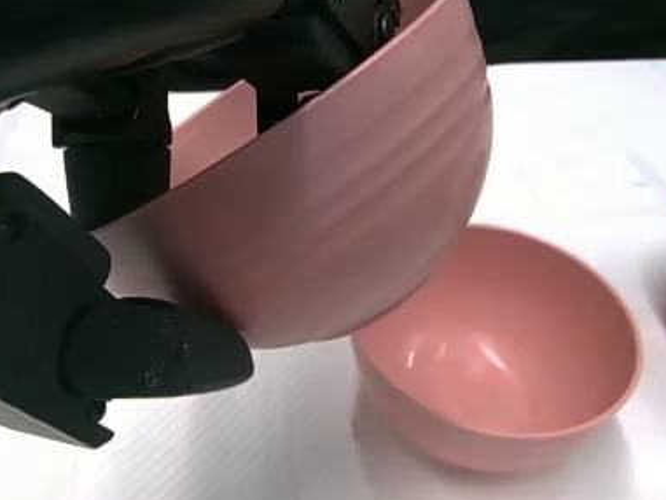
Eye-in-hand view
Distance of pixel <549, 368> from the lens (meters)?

0.327 m.

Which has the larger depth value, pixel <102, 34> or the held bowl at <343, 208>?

The held bowl at <343, 208>.

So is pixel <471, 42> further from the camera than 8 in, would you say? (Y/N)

N.

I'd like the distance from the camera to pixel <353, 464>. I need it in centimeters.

30.3 cm.

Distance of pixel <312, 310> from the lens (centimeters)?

13.9 cm.

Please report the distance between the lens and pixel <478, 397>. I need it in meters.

0.325 m.

